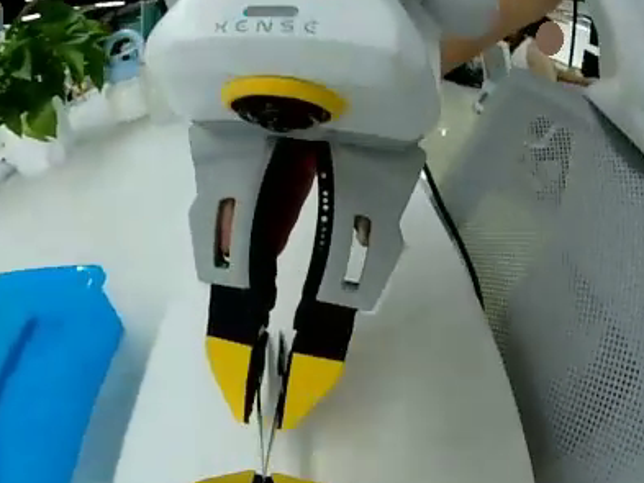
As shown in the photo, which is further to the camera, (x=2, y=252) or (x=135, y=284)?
(x=2, y=252)

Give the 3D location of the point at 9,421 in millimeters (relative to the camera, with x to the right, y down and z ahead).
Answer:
(-204, 111, 132)

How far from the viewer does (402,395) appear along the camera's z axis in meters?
0.172

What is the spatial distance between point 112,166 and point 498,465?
0.554 metres

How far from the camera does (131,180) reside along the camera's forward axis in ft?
1.265

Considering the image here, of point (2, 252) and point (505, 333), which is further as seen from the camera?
point (2, 252)

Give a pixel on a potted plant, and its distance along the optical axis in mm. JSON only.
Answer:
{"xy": [20, 74], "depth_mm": 318}

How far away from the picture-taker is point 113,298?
8.99 inches

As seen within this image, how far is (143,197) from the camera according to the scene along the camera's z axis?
1.143 feet

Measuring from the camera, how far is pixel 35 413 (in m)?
0.142

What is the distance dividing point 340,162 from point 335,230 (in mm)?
24

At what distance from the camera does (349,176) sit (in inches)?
4.59

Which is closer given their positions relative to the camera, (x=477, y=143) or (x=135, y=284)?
(x=135, y=284)

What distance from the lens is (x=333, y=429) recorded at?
0.516 ft

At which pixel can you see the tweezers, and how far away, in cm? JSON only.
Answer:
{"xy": [266, 447], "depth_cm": 14.8}

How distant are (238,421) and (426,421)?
101 millimetres

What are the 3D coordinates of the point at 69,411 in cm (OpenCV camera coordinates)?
(-13.4, 8.8, 13.2)

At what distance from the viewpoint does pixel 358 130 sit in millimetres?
84

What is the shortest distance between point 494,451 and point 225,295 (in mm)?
160
